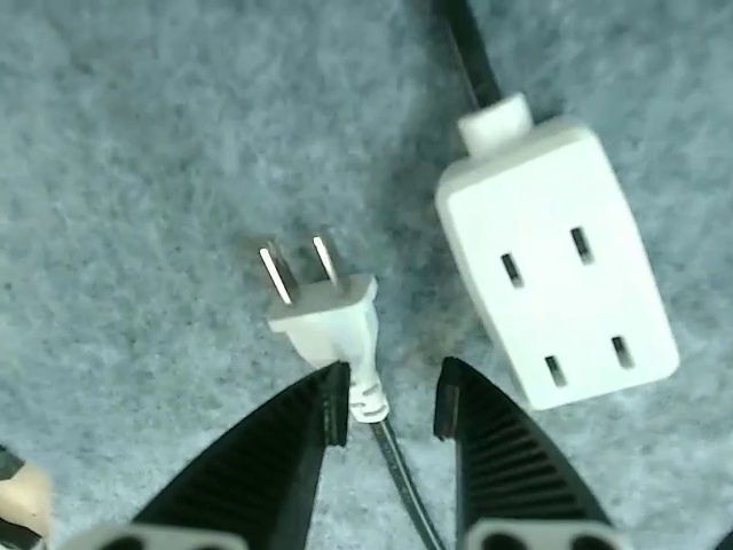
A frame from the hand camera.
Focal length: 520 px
- the white outlet block max extent: 2 inches.
- the white two-prong plug vs the white outlet block farther: The white two-prong plug.
